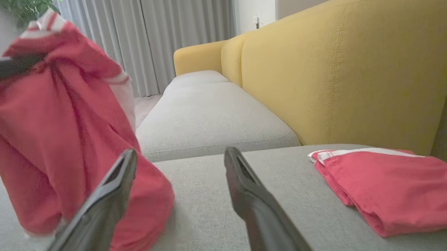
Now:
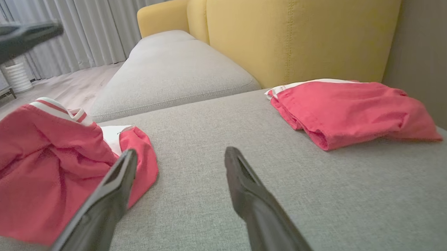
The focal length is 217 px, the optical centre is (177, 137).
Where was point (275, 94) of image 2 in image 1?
[321, 160]
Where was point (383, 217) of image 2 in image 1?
out of view
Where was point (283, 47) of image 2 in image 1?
[325, 104]
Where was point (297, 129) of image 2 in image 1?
[348, 204]
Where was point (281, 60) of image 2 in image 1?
[322, 116]
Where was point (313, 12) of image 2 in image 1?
[358, 72]
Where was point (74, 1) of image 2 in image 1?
[119, 39]
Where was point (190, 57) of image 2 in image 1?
[225, 101]
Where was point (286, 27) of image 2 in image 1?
[329, 85]
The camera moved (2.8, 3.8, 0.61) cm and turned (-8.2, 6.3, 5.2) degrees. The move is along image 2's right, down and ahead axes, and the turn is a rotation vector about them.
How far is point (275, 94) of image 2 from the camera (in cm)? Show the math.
Match in image 1: (321, 160)
Lens distortion: small
Corrected for the turn = (321, 160) rotated by (8.2, -6.3, -5.2) degrees = (289, 117)
Parallax in y = 117 - 94 = 23 px
Pixels from centre = 117 - 137 = -20 px
Depth = (focal length * move down - pixels from centre * move ahead) / parallax = (217 * 3.8 - (-20) * 0.61) / 23 = (824.6 - (-12.2)) / 23 = 836.8 / 23 = 36.4 cm
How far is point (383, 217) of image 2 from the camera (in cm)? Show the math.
Match in image 1: out of view, so can't triangulate
Estimated depth ≈ 17.5 cm
